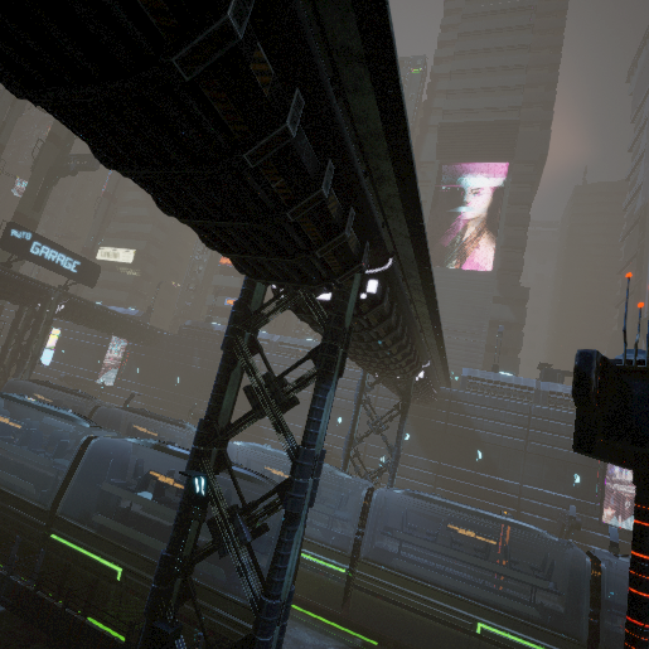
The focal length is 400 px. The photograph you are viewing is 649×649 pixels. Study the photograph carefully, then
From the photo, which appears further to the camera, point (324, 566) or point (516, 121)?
point (516, 121)

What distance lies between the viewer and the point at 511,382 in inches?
1301

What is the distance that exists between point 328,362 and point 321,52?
225 inches

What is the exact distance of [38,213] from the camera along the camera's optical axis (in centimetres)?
3999

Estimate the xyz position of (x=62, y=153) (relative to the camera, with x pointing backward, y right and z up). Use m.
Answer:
(-40.75, -26.81, 17.51)

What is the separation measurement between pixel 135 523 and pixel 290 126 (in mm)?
16126

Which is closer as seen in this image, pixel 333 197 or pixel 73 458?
pixel 333 197

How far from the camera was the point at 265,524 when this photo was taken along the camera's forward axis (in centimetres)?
935

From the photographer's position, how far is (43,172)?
3990 centimetres

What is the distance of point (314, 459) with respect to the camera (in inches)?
350

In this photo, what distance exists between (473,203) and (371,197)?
6605cm

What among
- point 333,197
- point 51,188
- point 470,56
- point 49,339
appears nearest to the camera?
point 333,197

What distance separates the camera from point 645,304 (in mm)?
54767

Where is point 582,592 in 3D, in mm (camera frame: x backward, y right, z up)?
(-14365, 9098, -9469)

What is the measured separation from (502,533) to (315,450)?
16875 millimetres

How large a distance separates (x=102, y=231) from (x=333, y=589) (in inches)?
2331

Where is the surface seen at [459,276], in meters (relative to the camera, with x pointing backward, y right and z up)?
(-47.56, 15.75, 5.59)

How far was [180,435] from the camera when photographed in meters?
23.3

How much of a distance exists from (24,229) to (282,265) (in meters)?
28.6

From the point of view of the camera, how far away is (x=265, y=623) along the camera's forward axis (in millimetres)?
7851

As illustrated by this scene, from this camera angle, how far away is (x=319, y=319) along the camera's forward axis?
9.38 meters

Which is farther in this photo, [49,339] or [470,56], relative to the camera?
[470,56]

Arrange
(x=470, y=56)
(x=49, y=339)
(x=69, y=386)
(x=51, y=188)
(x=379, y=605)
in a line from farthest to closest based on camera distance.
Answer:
1. (x=470, y=56)
2. (x=69, y=386)
3. (x=51, y=188)
4. (x=49, y=339)
5. (x=379, y=605)
